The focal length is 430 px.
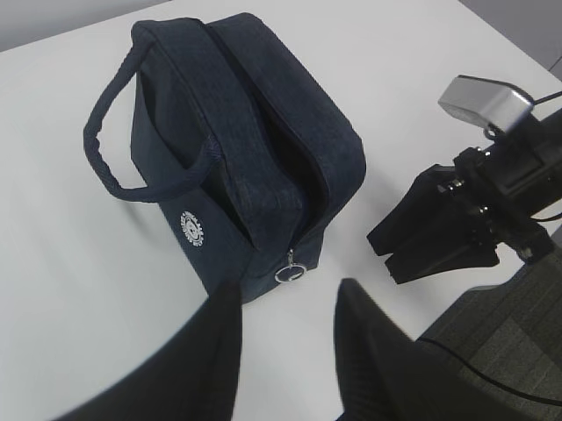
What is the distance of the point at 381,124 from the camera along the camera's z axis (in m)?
0.599

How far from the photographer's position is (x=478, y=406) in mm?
64

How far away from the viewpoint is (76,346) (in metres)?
0.391

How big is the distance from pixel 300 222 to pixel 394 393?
22.7cm

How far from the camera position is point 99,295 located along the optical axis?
417 mm

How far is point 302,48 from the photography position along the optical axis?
2.116 ft

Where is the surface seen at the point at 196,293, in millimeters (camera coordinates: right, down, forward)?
(-85, 98, 435)

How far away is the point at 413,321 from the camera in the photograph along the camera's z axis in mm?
466

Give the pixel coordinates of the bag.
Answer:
[247, 149]

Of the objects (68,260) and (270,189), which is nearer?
(270,189)

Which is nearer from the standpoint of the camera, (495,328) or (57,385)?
(57,385)

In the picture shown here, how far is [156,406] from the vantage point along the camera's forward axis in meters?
0.064

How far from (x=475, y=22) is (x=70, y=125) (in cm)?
67.7

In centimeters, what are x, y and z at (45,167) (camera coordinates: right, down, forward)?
(-25.6, -3.2, 47.2)

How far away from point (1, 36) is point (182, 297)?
16.47 inches

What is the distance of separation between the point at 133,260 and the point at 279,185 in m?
0.233

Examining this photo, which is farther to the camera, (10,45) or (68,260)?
(10,45)

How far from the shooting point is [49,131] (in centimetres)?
49.5
